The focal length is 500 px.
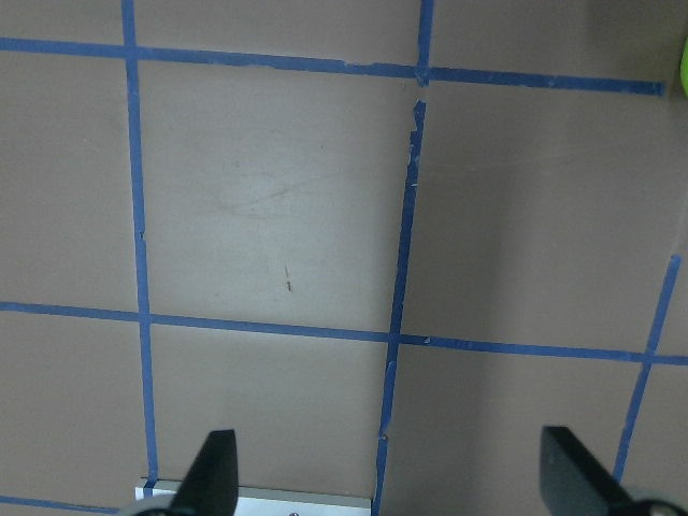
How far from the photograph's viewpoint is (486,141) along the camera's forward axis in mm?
414

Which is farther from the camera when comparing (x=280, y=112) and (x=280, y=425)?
(x=280, y=425)

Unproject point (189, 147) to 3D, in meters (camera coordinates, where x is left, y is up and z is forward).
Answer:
(0.134, 0.096, 0.427)

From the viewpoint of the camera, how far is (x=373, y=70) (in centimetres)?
40.1

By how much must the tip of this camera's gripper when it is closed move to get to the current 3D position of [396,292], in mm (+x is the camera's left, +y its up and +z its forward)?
(-33, 27, 298)

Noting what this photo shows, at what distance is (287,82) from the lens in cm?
40.7

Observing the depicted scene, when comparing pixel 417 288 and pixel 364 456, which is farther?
pixel 364 456

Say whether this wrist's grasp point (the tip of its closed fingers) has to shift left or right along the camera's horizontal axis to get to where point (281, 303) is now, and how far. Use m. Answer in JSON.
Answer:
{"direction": "left", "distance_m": 0.074}

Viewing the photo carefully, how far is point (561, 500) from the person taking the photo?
0.427 ft

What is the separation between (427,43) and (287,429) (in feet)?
1.259

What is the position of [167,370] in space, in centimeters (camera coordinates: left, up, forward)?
(17.8, -10.9, 49.4)

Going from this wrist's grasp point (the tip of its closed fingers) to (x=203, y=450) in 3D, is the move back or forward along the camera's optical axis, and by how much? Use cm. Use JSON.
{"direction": "back", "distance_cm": 2.8}

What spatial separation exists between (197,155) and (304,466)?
331 millimetres

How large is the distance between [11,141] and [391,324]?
37.4cm

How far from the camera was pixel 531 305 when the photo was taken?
1.496 ft

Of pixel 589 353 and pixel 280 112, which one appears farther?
pixel 589 353

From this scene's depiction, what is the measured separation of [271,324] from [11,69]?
1.014 ft

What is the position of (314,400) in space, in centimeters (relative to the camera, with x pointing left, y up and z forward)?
(3.2, -14.0, 49.8)

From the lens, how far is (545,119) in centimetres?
40.6

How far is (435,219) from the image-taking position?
1.431 feet

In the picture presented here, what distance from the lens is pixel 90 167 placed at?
43.6cm

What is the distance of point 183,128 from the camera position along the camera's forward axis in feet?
1.384

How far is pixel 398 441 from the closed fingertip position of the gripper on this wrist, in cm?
37.2

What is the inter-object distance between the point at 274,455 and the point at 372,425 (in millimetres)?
109

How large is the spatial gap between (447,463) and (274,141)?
14.29 inches

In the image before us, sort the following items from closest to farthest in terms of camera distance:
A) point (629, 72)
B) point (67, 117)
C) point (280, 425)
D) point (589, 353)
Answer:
point (629, 72) → point (67, 117) → point (589, 353) → point (280, 425)

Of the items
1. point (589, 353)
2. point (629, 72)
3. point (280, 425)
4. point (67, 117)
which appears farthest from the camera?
point (280, 425)
